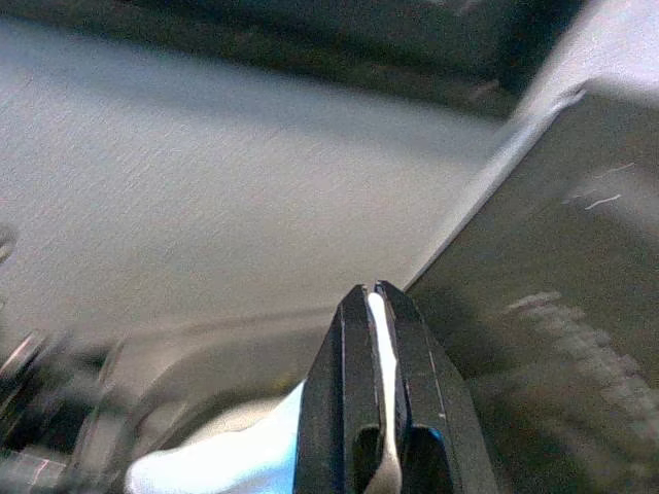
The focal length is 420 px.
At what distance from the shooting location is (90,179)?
40.0 cm

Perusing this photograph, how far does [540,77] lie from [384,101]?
0.160 meters

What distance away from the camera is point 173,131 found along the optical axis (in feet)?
1.268

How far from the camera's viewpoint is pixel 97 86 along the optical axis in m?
0.341

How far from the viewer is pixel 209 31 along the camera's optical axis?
324 millimetres

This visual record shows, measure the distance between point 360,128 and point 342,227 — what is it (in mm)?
140

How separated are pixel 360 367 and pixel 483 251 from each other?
0.285 meters

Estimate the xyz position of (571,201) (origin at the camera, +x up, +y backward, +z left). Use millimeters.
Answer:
(28, -289, -168)

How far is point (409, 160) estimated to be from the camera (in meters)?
0.491

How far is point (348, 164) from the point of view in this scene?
473 mm

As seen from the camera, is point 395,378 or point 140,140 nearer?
point 395,378

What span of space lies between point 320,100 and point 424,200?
8.22 inches

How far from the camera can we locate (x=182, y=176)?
42.6 centimetres

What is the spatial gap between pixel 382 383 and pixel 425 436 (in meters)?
0.012

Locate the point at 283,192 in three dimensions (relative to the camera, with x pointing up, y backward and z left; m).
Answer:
(0.056, -0.477, 0.053)

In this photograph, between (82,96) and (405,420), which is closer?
(405,420)

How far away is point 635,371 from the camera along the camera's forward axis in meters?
0.254

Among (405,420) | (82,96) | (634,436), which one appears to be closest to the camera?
(405,420)

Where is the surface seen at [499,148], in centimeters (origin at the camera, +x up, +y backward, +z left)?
(11.7, -52.0, -21.2)

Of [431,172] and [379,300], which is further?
[431,172]

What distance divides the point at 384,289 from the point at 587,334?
9.41 inches

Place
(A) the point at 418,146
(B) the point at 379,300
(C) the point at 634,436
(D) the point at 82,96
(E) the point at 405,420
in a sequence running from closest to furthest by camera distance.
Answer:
(E) the point at 405,420, (B) the point at 379,300, (C) the point at 634,436, (D) the point at 82,96, (A) the point at 418,146

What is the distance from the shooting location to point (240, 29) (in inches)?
12.98
